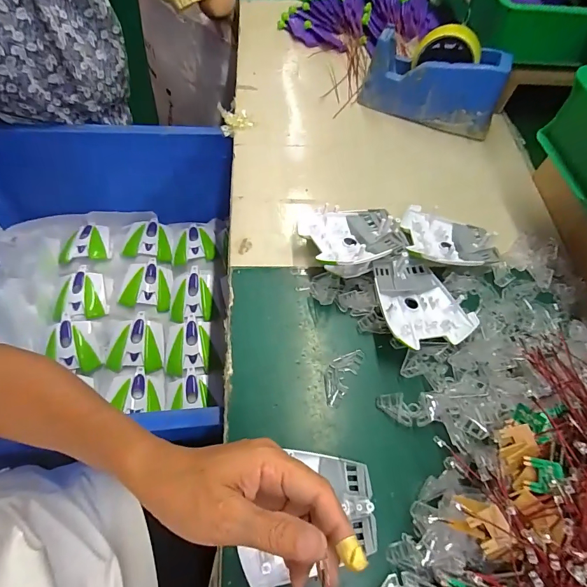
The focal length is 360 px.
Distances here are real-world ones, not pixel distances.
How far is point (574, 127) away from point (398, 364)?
0.318m

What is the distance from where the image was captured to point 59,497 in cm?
38.0

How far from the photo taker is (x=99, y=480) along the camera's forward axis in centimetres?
43.3

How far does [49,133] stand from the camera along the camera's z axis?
1.946ft

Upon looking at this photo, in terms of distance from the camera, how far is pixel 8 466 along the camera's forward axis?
413mm

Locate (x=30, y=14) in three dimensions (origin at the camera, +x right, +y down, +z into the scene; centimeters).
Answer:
(-35.6, -37.8, 49.4)

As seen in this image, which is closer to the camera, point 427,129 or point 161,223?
point 427,129

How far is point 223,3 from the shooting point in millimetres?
641

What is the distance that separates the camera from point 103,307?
66.9 centimetres

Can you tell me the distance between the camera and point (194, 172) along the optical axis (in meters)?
0.677

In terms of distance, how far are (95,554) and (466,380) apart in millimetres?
398

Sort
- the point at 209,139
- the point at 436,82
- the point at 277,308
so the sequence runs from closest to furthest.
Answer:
the point at 277,308
the point at 436,82
the point at 209,139

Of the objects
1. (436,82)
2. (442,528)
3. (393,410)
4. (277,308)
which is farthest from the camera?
(436,82)

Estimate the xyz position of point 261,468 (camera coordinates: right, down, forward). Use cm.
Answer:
(-1.9, 10.6, 21.9)

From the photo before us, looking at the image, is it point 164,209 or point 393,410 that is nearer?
point 393,410

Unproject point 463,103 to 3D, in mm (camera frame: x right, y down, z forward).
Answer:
(250, -280, 536)

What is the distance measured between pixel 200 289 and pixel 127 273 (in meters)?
0.142

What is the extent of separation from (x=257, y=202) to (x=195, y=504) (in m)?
0.364

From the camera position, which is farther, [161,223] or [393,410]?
[161,223]

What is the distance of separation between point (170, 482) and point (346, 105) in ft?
1.895

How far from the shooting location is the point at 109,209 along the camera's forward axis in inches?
29.07

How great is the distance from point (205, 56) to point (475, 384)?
967 mm

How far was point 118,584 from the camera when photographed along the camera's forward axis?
1.134 feet
